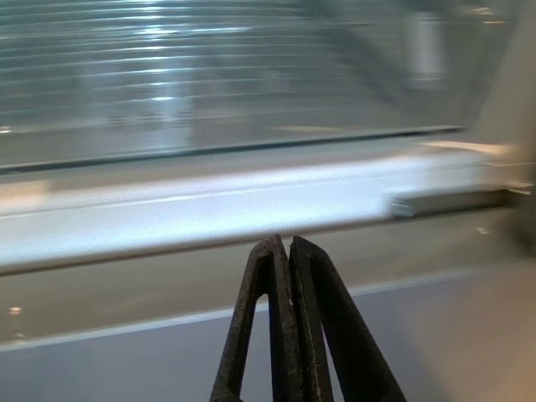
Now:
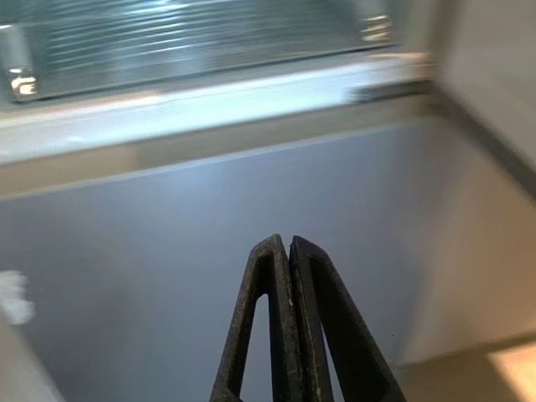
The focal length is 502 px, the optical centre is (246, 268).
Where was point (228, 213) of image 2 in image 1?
[166, 399]
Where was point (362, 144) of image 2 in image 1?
[407, 299]
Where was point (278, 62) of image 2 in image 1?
[269, 145]
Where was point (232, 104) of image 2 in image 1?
[183, 212]
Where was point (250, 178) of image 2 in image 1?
[206, 352]
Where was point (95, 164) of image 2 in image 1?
out of view
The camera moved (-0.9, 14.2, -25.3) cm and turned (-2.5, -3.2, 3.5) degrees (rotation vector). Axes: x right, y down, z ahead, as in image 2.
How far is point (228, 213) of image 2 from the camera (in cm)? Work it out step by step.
Match in image 1: (166, 399)
Lens distortion: small
Corrected for the turn = (166, 399) rotated by (2.5, 3.2, -3.5) degrees = (203, 379)
Shift in y = 379 - 213 = 166 px
Pixels from centre = 379 - 268 = 111 px
Depth = (focal length * move down - pixels from centre * move ahead) / shift = (502 * 14.2 - 111 * (-25.3)) / 166 = (7128.4 - (-2808.3)) / 166 = 9936.7 / 166 = 59.9 cm
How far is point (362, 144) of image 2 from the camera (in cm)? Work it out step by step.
Match in image 1: (407, 299)
Lens distortion: small
Corrected for the turn = (407, 299) rotated by (2.5, 3.2, -3.5) degrees = (439, 267)
Shift in y = 267 - 144 = 123 px
Pixels from centre = 267 - 268 = -1 px
Depth = (focal length * move down - pixels from centre * move ahead) / shift = (502 * 14.2 - (-1) * (-25.3)) / 123 = (7128.4 - 25.3) / 123 = 7103.1 / 123 = 57.7 cm
